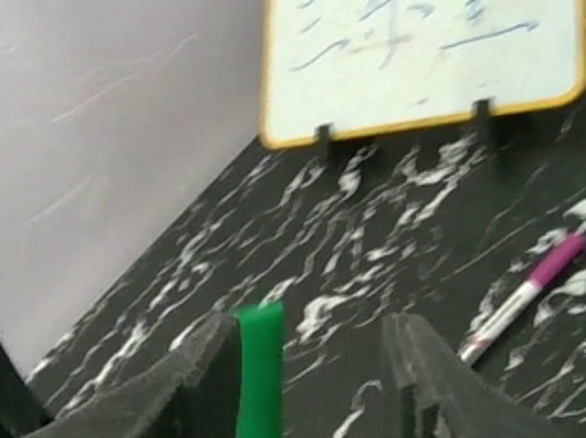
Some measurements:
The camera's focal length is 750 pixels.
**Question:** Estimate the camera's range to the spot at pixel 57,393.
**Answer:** Its depth is about 64.4cm.

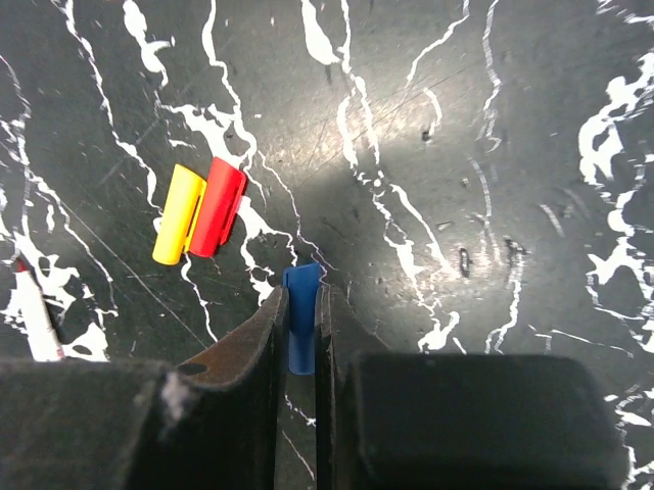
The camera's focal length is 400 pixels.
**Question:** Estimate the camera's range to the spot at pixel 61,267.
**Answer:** Its depth is about 18.3cm.

